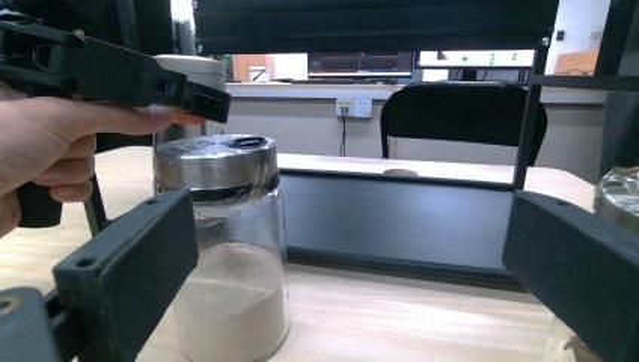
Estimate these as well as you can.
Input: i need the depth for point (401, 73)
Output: That's 189.0cm.
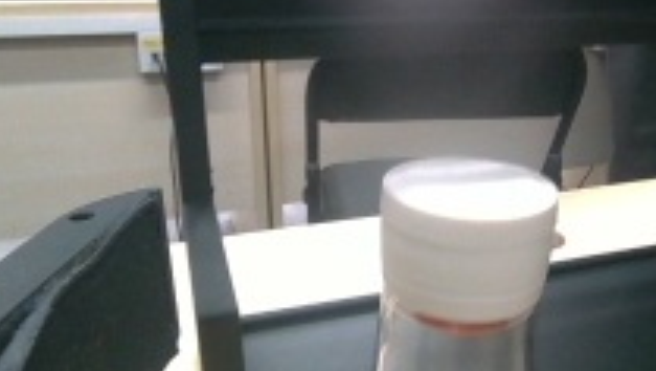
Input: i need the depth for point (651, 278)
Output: That's 46.0cm.
